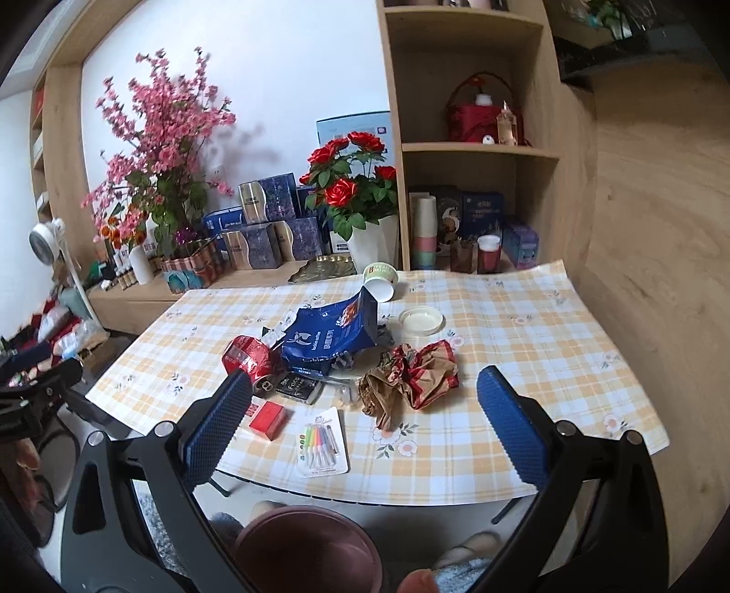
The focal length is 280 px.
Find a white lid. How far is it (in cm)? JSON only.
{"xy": [420, 319], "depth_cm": 59.3}
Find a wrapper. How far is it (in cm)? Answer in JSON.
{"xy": [411, 377], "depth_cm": 40.0}
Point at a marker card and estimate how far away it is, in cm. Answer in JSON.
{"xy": [322, 445], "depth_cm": 35.5}
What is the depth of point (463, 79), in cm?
70.2
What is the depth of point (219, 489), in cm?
63.6
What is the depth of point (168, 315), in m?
0.731
